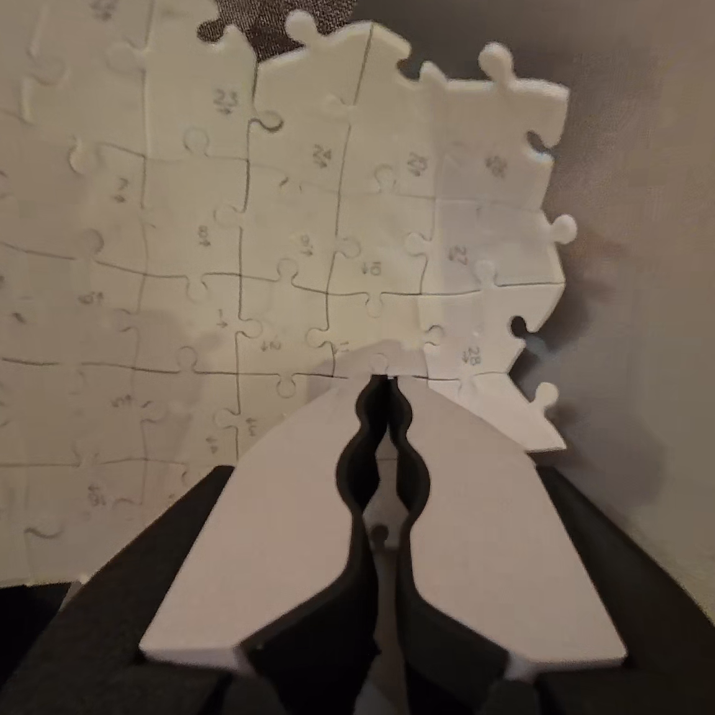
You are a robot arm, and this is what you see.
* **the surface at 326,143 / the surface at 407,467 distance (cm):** 7.4
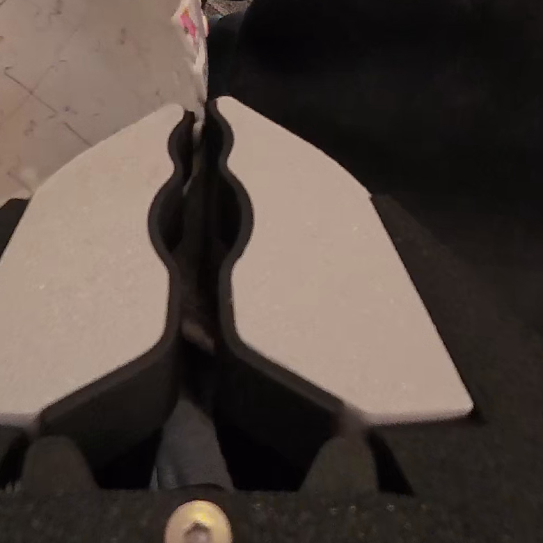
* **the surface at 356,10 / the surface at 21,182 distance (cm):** 16.3
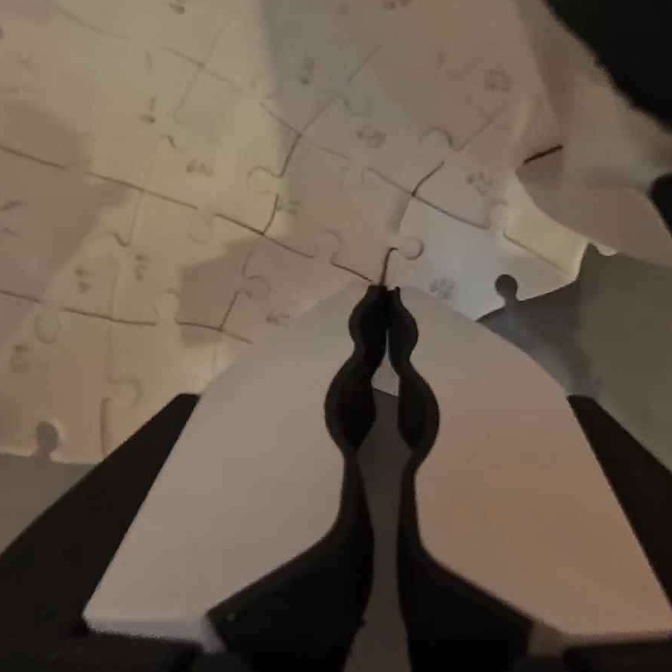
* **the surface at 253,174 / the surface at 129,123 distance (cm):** 3.0
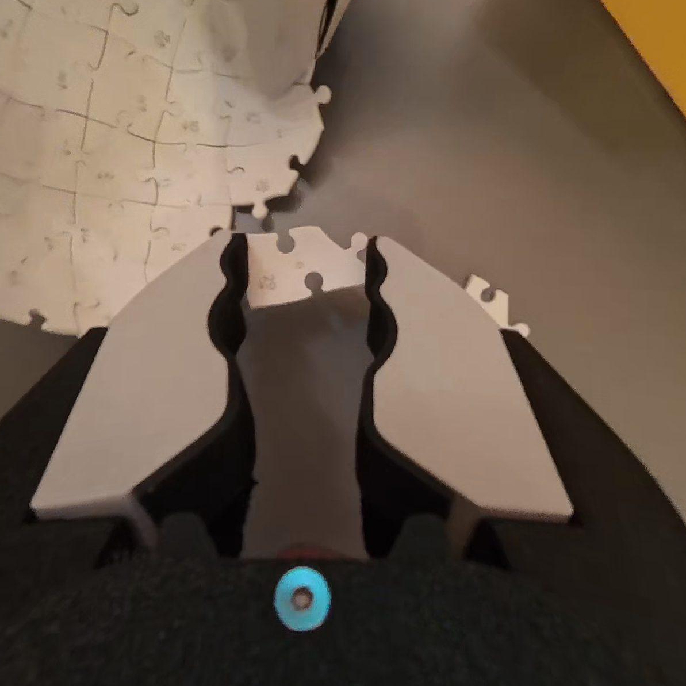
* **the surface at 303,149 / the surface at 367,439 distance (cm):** 12.1
